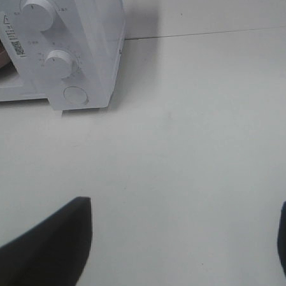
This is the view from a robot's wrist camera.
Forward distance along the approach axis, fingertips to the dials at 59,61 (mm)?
360 mm

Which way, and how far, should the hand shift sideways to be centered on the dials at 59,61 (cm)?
left 17.4 cm

